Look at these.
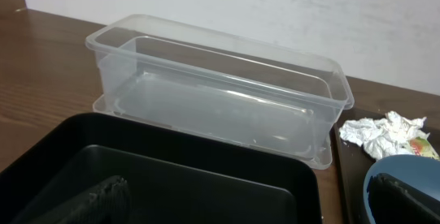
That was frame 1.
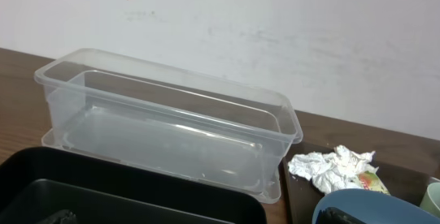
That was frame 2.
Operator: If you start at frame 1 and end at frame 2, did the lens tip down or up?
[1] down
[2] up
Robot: [2]
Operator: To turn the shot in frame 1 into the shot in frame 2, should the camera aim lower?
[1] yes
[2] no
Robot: [2]
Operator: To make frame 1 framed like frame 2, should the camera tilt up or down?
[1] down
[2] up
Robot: [2]
